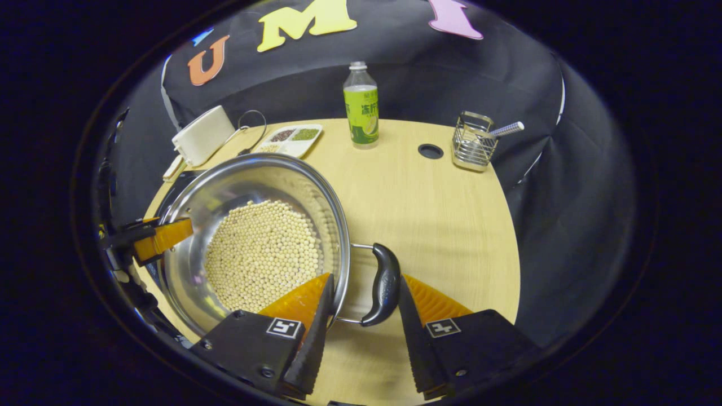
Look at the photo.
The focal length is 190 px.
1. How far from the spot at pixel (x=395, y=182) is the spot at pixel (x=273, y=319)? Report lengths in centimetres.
Best guess: 28.5 centimetres.
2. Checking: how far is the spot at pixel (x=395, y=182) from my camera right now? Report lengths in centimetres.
I'd estimate 30.8 centimetres.
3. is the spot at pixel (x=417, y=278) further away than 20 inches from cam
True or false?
false
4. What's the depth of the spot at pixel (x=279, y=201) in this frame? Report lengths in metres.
About 0.227 metres from the camera.
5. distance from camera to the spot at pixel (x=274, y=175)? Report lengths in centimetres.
Roughly 19.9 centimetres from the viewpoint.
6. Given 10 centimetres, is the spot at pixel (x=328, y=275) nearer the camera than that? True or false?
false
